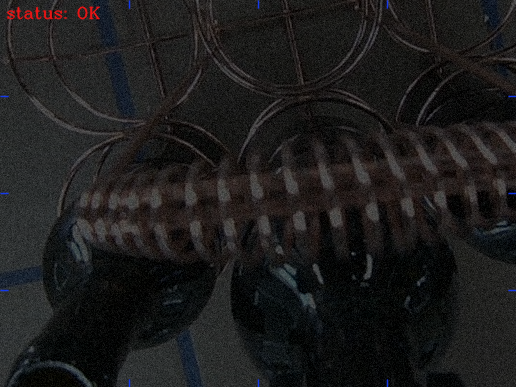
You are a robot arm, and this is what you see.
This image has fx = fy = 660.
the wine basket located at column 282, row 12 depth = 40.7 cm
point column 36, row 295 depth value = 46.0 cm
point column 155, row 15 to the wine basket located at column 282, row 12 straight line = 7.9 cm
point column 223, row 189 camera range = 10.3 cm
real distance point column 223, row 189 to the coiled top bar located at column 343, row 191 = 1.9 cm
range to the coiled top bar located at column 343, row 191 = 10.5 cm
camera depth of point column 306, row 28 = 40.9 cm
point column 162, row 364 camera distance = 46.7 cm
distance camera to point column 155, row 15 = 41.3 cm
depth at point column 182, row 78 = 42.0 cm
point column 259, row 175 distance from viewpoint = 10.5 cm
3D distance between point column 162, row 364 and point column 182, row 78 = 19.6 cm
